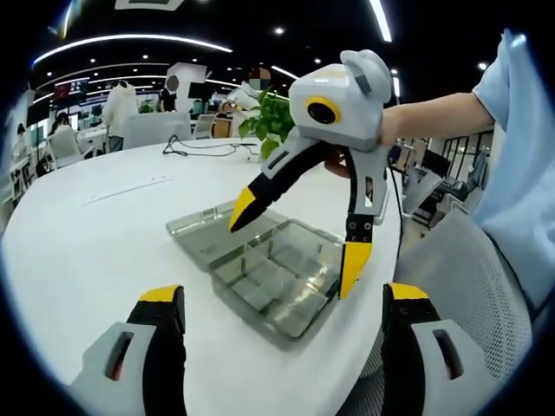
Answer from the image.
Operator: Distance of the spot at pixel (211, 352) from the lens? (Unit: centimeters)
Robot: 12.4 centimeters
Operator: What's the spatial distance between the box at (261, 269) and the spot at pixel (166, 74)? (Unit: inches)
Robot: 255.2 inches
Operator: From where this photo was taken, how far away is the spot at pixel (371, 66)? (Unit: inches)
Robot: 3.6 inches
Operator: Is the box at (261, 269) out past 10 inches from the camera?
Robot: no
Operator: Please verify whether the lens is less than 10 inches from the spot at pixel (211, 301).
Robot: yes
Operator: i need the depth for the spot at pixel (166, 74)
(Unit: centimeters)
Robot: 368.3 centimeters
